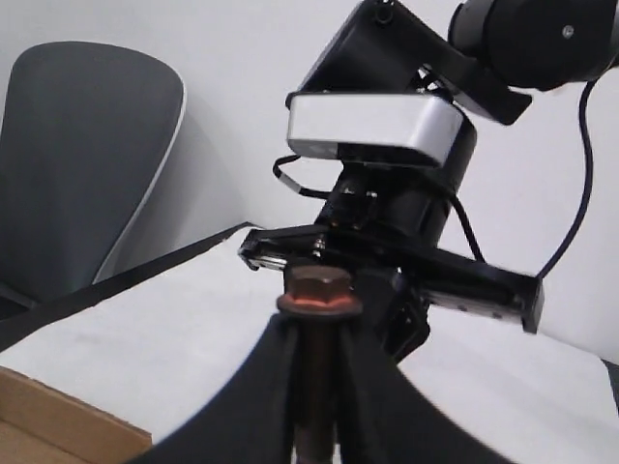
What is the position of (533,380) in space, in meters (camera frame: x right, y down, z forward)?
(0.272, 0.207, 0.588)

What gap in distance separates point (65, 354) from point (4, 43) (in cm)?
84.6

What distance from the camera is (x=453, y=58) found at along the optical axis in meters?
0.257

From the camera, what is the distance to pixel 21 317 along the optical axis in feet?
1.639

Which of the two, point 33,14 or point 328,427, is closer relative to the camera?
point 328,427

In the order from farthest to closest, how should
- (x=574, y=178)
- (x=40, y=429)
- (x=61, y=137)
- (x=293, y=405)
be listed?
(x=61, y=137) > (x=574, y=178) > (x=40, y=429) > (x=293, y=405)

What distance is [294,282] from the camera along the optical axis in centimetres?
10.7

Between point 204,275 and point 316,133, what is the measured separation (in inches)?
19.66

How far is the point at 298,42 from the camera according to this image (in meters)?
0.754

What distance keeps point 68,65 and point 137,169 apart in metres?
0.299

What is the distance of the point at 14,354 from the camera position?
44.5 cm

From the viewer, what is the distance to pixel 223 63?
32.35 inches

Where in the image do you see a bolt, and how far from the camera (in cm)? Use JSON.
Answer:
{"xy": [314, 291], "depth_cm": 10.5}

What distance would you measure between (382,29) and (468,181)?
1.691 ft

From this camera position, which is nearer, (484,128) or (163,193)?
(484,128)

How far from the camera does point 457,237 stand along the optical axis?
2.491ft

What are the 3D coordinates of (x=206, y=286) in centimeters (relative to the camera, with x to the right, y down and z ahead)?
(-13.9, 10.1, 63.9)

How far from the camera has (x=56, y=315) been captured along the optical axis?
1.689ft
